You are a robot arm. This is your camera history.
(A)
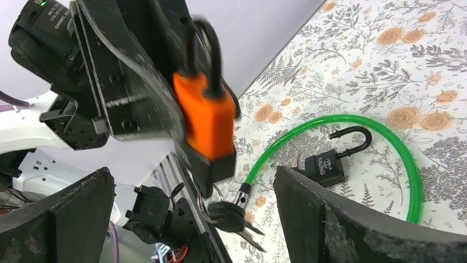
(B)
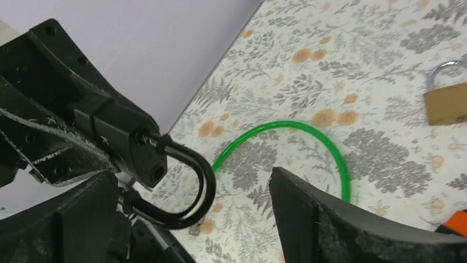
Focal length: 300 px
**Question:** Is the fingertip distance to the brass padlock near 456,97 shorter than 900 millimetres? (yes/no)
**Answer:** Yes

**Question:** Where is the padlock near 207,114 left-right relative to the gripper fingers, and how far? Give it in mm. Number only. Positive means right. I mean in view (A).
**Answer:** +6

